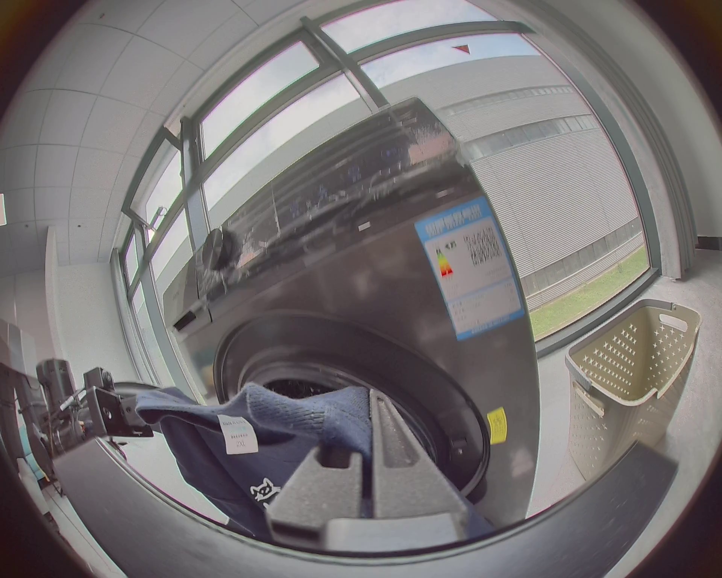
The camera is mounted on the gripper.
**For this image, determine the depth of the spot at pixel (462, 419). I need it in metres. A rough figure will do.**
Approx. 0.18m.

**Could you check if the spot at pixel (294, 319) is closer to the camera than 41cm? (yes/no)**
Yes.

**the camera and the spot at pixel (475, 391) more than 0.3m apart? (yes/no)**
No.

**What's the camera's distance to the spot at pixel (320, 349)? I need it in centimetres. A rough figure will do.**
Approx. 22cm.

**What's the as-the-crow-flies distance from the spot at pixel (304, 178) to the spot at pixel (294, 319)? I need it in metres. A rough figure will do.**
Approx. 0.16m.

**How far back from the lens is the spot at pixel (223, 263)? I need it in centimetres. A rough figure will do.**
Approx. 23cm.

